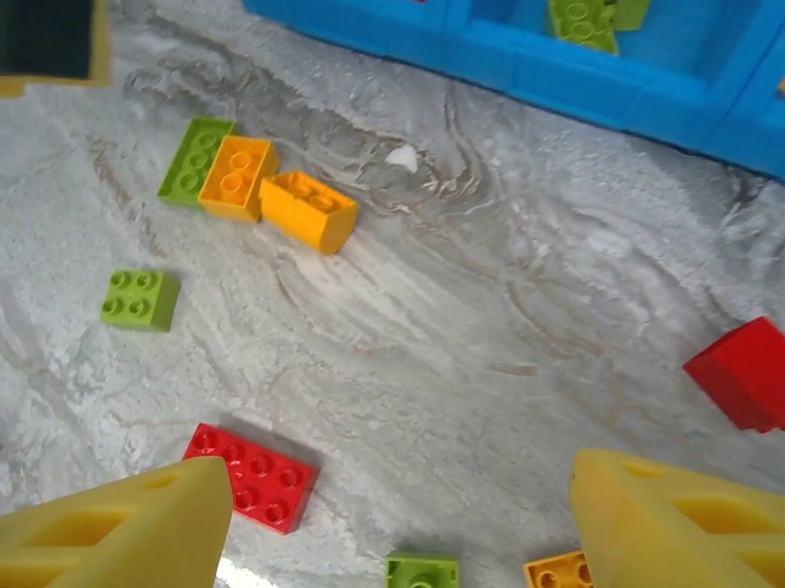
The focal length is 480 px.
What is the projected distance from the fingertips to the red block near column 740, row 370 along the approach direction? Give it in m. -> 0.105 meters.
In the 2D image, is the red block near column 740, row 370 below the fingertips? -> No.
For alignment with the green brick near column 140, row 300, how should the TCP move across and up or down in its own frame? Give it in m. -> Left 0.141 meters; down 0.044 meters.
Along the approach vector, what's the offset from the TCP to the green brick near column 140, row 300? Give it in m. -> 0.169 meters.
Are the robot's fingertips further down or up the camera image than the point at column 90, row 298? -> Down.
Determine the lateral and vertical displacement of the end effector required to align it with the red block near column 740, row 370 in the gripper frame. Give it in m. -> Right 0.152 meters; down 0.048 meters.
